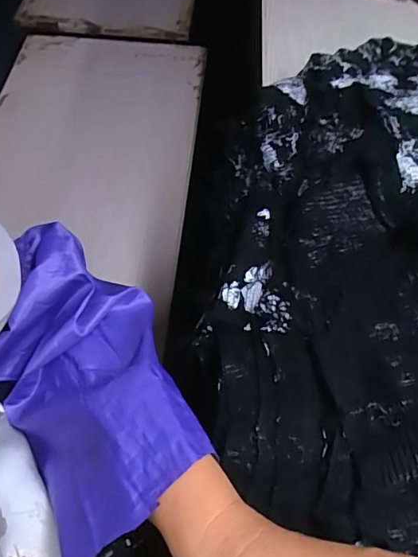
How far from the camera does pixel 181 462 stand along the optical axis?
0.674 feet

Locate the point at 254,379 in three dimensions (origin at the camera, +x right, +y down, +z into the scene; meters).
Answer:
(0.028, 0.064, 0.287)

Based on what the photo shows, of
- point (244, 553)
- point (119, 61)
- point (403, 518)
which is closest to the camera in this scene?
point (244, 553)

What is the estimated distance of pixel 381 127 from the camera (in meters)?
0.325

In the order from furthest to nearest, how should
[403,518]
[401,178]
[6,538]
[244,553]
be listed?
[401,178], [6,538], [403,518], [244,553]

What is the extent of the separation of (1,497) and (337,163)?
303mm

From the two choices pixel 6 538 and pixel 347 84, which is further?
pixel 347 84

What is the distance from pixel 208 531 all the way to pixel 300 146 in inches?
10.93

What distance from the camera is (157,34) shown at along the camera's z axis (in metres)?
1.040

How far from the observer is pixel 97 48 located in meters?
1.017

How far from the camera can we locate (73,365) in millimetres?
267

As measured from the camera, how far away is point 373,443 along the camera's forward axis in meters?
0.238

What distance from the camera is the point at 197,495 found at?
0.199 meters

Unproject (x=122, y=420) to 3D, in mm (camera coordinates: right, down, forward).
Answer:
(-42, 70, 222)

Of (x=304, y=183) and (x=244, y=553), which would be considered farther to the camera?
(x=304, y=183)

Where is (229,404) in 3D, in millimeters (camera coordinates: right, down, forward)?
(13, 80, 285)

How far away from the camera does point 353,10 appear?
0.591 m

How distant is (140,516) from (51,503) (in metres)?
0.100

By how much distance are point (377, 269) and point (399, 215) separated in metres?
0.041

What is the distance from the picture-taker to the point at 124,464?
21.6 centimetres

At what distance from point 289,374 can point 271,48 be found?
0.433 metres

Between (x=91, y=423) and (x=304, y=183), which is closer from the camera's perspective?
(x=91, y=423)

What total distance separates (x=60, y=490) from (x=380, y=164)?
295 millimetres
